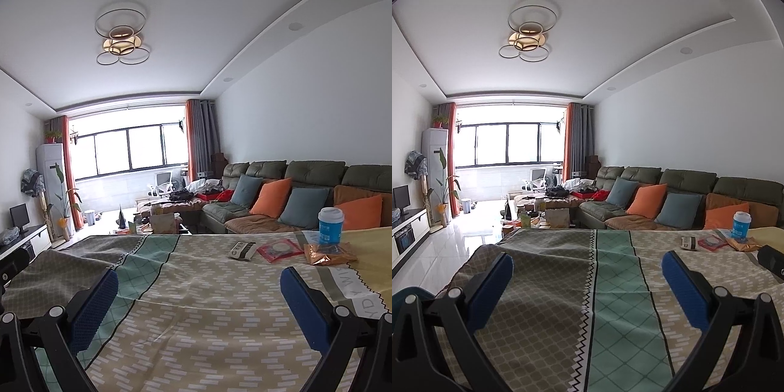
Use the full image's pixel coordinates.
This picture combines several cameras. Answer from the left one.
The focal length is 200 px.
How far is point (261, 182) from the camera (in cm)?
208.9
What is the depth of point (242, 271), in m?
0.313
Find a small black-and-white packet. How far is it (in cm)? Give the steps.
Location: (243, 250)
Edge pixels: (229, 251), (255, 251)
Span in the image = 255 - 229 = 26 px
Real span ~ 5.1 cm
Depth = focal length * real span / span in the image = 200 * 5.1 / 26 = 39.2 cm
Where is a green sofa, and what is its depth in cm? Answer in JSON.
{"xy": [314, 180], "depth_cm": 147.9}
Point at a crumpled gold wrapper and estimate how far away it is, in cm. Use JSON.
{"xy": [329, 253], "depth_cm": 30.2}
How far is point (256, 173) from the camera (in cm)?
230.8
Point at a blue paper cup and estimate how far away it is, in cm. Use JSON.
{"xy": [331, 226], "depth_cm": 33.7}
